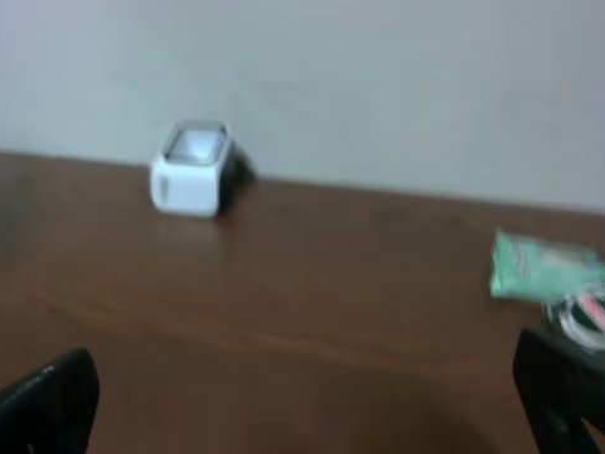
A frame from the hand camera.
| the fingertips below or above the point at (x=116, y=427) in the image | Above. |
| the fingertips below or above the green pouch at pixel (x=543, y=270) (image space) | Below. |
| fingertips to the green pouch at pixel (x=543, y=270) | 38.1cm. |
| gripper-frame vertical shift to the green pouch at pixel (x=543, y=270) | Down: 13.1cm. |
